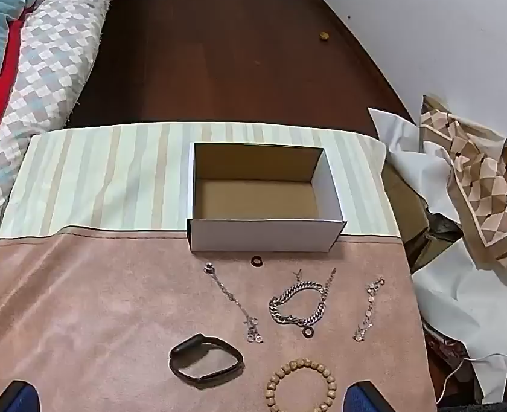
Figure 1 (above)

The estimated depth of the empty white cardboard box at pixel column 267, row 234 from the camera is 43.1 centimeters.
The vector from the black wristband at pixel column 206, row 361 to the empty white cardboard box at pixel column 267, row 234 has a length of 15.9 centimeters.
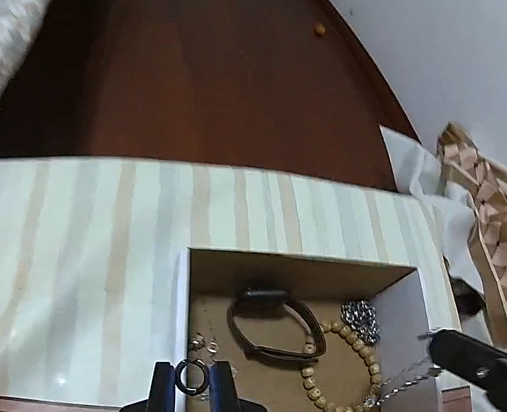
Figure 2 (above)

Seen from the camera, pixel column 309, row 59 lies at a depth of 137.1 centimeters.
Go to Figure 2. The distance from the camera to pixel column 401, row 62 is 121.2 centimeters.
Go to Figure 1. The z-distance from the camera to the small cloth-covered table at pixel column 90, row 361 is 34.9 centimeters.
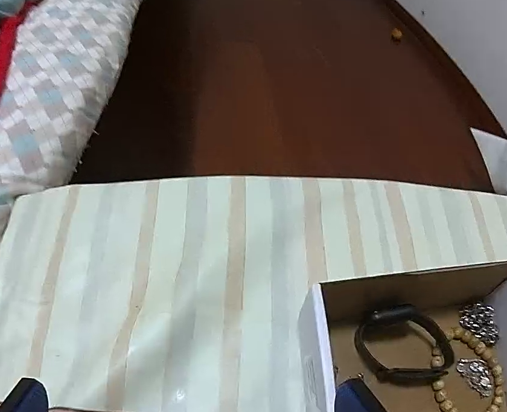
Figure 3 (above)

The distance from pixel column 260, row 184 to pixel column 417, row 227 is 15.0 centimeters.
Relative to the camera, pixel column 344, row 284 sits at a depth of 21.2 centimeters.
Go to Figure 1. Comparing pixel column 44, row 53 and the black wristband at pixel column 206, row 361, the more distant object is pixel column 44, row 53.
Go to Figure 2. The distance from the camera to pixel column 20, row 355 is 20.0 centimeters.
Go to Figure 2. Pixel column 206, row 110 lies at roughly 104.4 centimeters from the camera.
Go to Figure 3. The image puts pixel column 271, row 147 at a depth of 100.1 centimeters.
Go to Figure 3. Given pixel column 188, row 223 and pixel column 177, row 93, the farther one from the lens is pixel column 177, row 93.
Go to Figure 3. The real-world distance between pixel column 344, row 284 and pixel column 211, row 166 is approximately 77.7 centimeters.
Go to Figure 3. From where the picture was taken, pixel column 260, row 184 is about 33.6 centimeters away.
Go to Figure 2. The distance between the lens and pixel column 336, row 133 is 115.6 centimeters.
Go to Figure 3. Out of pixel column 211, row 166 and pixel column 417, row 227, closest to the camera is pixel column 417, row 227.
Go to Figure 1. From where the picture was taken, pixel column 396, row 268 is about 47.8 centimeters away.
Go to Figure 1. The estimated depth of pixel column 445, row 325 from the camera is 76.7 centimeters.
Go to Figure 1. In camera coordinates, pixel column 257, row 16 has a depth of 184.9 centimeters.
